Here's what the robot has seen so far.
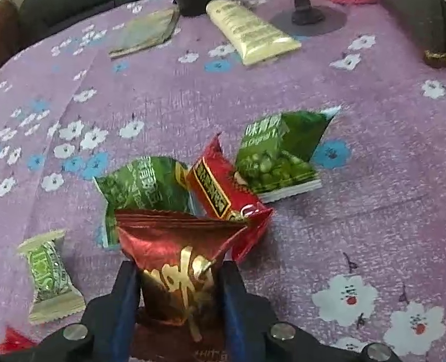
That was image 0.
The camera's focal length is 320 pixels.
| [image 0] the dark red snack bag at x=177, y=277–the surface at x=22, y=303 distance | 12.8 centimeters |
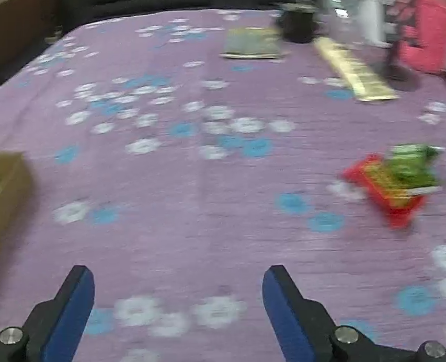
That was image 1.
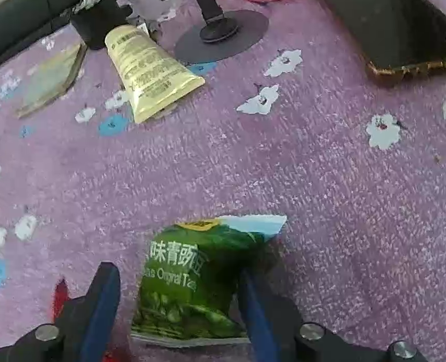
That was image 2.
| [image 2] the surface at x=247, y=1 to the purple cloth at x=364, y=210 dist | 23.2 centimeters |
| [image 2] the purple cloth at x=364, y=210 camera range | 12.3 centimeters |
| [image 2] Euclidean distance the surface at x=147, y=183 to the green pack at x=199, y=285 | 8.6 centimeters |
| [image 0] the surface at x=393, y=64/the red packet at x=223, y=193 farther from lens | The surface at x=393, y=64 |
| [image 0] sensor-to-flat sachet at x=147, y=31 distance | 37.7 centimeters |
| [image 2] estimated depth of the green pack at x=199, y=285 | 10.3 centimeters |
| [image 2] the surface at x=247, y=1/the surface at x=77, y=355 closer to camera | The surface at x=77, y=355 |
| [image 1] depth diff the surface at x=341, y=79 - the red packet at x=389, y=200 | 15.9 centimeters |
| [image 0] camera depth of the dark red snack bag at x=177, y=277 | 10.2 centimeters |
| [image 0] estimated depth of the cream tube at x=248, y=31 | 27.0 centimeters |
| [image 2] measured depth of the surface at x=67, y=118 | 25.8 centimeters |
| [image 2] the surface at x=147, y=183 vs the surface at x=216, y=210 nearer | The surface at x=216, y=210 |
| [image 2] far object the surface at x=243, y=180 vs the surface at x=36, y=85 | The surface at x=36, y=85 |
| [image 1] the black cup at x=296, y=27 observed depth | 44.5 centimeters |
